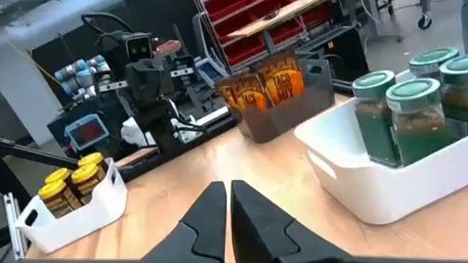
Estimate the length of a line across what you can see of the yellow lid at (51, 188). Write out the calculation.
Real span ~ 4.6 cm
Endpoints: (39, 195), (63, 183)
Apparent span = sqrt((63 - 39)**2 + (195 - 183)**2) = 27 px
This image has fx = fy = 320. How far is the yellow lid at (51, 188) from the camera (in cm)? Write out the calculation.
Depth = focal length * real span / apparent span = 320 * 4.6 / 27 = 54.5 cm
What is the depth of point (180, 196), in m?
0.567
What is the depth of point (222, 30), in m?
4.142
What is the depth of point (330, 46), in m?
2.331
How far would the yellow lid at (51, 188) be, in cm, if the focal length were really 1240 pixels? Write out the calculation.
Depth = focal length * real span / apparent span = 1240 * 4.6 / 27 = 211.3 cm
